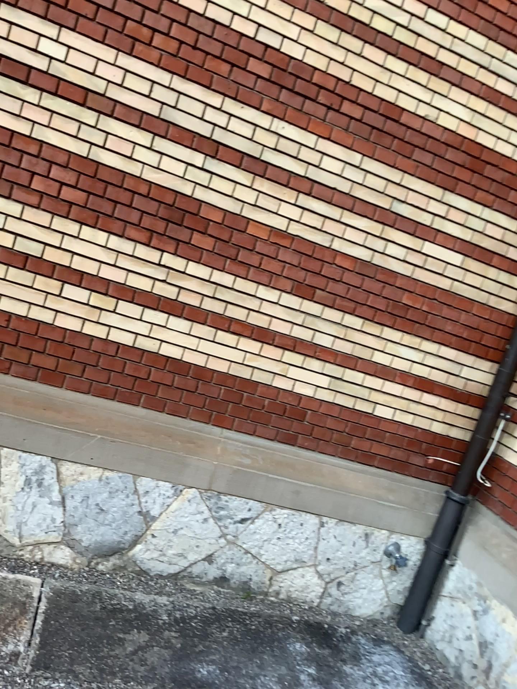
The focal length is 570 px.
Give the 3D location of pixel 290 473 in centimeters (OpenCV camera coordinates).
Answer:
(18, 74, 307)

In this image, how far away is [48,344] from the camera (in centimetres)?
272

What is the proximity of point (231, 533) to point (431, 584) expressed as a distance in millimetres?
1178

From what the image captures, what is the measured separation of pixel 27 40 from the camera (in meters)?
2.48

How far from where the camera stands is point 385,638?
3066 millimetres

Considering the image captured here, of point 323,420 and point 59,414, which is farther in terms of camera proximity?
point 323,420

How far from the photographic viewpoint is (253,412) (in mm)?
3021

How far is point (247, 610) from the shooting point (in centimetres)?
291

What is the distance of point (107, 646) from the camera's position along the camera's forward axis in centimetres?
236

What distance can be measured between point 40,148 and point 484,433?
2.70 m

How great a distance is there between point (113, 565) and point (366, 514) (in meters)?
1.39

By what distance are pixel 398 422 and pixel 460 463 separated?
1.35ft

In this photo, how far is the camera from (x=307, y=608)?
122 inches

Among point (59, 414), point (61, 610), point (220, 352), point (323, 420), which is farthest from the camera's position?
point (323, 420)

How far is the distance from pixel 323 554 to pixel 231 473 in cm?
74

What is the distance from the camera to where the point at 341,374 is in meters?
3.11

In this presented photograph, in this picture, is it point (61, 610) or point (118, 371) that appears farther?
point (118, 371)

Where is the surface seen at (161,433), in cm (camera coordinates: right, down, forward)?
(-49, 49, 287)

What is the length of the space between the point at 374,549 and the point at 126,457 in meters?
1.52

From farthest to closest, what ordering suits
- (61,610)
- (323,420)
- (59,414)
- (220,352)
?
(323,420) > (220,352) > (59,414) > (61,610)

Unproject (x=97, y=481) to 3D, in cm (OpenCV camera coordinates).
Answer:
(-78, 71, 277)

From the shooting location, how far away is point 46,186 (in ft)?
8.45
